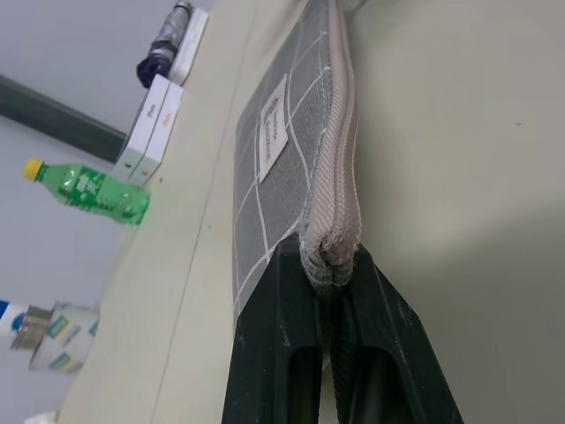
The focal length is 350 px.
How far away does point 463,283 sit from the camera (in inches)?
3.63

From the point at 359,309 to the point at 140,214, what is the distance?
1.550 ft

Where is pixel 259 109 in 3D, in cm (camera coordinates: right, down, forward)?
(-1.3, -6.2, 20.7)

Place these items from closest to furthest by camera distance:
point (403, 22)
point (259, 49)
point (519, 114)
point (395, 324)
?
1. point (395, 324)
2. point (519, 114)
3. point (403, 22)
4. point (259, 49)

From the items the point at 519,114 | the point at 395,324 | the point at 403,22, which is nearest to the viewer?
the point at 395,324

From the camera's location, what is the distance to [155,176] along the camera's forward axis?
523 millimetres

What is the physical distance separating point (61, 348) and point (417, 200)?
19.48 inches

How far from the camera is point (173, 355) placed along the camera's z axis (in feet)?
0.791

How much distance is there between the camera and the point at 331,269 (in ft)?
0.227

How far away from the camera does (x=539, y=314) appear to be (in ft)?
0.248

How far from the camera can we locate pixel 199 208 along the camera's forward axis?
309 millimetres

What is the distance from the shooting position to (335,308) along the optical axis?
0.071 metres

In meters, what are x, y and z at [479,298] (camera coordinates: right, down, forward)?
(0.050, 0.021, 0.087)

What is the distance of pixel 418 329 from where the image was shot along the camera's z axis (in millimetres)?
64

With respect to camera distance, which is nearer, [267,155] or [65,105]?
[267,155]

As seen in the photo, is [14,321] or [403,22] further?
[14,321]

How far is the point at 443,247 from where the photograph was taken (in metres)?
0.101

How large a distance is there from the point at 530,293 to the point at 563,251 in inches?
0.46

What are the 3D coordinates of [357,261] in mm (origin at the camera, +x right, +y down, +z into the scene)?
(16, 10, 74)

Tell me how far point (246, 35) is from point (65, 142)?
671 mm

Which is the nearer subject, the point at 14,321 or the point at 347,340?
the point at 347,340

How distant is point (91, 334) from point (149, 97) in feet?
1.190

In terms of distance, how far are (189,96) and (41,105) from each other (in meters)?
0.489
